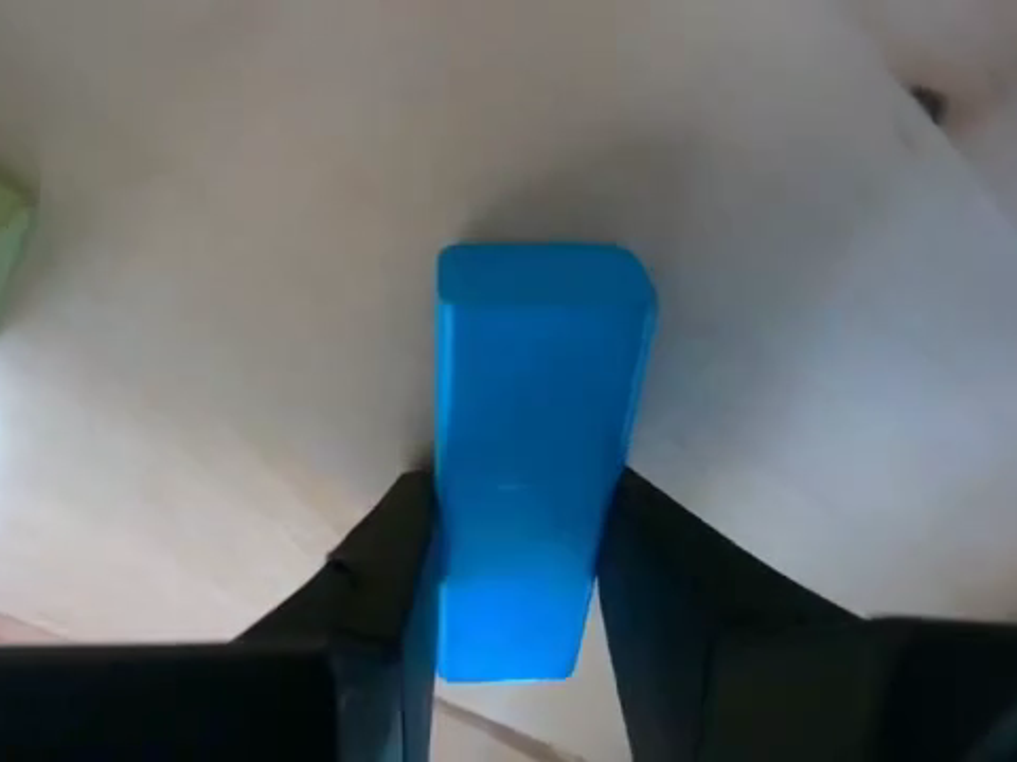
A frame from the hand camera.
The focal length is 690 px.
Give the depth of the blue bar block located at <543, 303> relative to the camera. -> about 7.7 cm
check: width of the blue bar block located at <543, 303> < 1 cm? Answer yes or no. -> no
